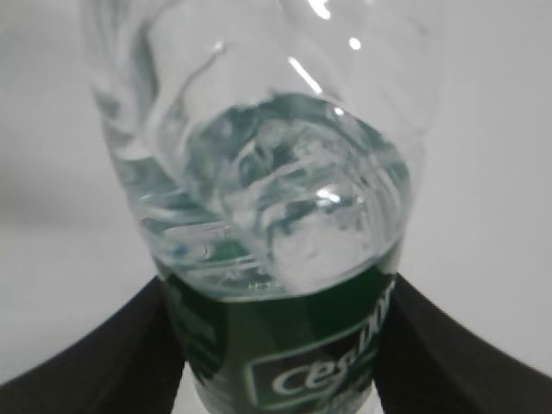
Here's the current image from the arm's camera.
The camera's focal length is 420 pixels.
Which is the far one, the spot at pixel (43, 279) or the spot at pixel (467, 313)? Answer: The spot at pixel (467, 313)
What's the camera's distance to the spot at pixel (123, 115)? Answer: 11.8in
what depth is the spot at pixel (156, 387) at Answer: 3.4in
